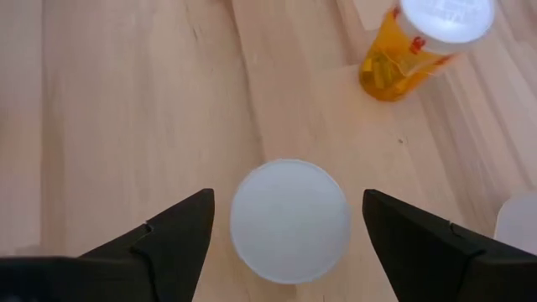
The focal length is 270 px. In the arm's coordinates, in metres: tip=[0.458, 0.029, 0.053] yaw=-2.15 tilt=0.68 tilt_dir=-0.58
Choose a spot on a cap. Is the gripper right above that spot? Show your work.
Cap: at (289, 220)
Where the gripper would land: (293, 198)
Error right in the image ≈ -0.002 m
Error up in the image ≈ -0.008 m
Image right, in the arm's axes = (cos(yaw), sin(yaw)) = (cos(-2.15), sin(-2.15)) = (-0.547, -0.837)
Image up, in the arm's axes = (-sin(yaw), cos(yaw)) = (0.837, -0.547)
Move = error right · image right + error up · image up = -0.002 · (-0.547, -0.837) + (-0.008) · (0.837, -0.547) = (-0.006, 0.006) m
Goal = tip + move = (0.458, 0.029) + (-0.006, 0.006) = (0.452, 0.035) m
Length of the move = √((-0.006)² + 0.006²) = 0.008 m
Lined up (within 0.02 m)? 0.008 < 0.02, so yes
